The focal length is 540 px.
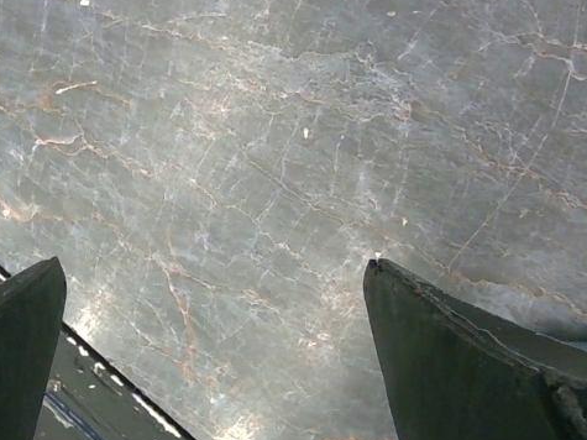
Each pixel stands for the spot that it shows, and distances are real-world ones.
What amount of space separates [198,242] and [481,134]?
175mm

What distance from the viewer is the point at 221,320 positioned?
351 mm

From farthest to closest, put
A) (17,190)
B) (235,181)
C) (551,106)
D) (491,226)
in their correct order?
1. (17,190)
2. (235,181)
3. (491,226)
4. (551,106)

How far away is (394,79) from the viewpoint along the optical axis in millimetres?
287

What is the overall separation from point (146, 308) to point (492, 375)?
31.0 centimetres

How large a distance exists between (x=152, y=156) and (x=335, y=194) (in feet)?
0.388

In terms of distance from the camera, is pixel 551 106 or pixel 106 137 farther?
pixel 106 137

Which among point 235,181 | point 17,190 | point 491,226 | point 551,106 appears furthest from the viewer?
point 17,190

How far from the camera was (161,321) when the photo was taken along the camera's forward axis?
0.363 m

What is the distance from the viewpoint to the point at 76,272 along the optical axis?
37.1cm

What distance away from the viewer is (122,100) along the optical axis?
32.8cm

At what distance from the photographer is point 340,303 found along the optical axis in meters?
0.326

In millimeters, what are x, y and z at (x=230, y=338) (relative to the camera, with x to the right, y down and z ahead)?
(-43, 78, 352)

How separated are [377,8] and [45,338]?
0.232m

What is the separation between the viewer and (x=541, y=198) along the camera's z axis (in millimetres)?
285

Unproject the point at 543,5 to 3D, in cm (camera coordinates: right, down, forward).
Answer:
(11.4, -10.0, 26.3)

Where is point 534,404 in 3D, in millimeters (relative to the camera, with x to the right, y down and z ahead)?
(31, 24, 75)

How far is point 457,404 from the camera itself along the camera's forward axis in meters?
0.097

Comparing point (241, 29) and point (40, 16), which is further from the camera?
point (40, 16)

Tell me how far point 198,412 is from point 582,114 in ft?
0.964

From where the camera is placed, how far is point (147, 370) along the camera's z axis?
0.377 meters

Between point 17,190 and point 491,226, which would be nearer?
point 491,226

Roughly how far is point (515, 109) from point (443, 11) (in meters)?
0.060
